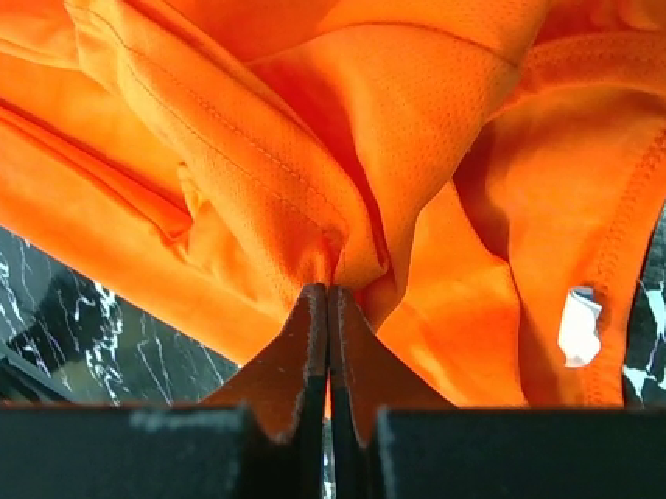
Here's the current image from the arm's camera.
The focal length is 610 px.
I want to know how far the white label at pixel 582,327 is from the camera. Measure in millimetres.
roughly 203 mm

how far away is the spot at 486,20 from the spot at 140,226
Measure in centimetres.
roughly 23.5 cm

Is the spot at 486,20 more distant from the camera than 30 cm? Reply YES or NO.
NO

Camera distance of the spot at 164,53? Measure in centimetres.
roughly 17.6 cm

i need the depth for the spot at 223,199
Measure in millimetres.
roughly 166 mm

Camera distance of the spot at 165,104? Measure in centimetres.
roughly 17.4 cm

